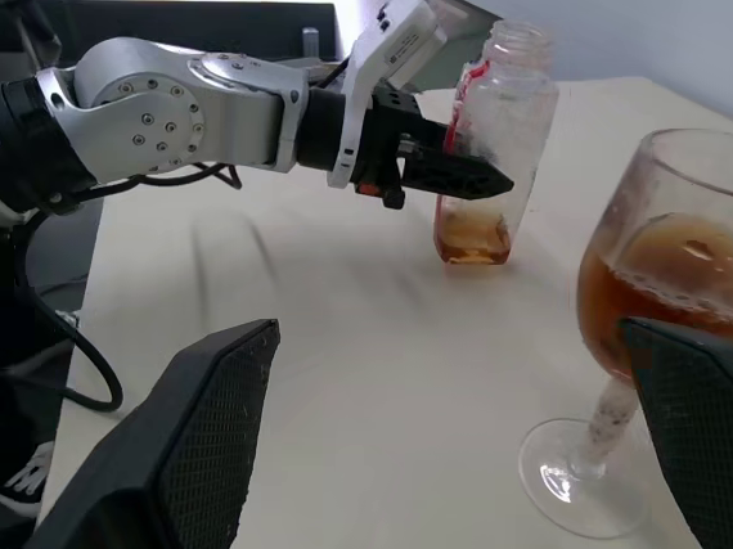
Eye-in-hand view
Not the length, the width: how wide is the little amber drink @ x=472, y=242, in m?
0.057 meters
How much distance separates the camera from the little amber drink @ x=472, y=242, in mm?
387 millimeters
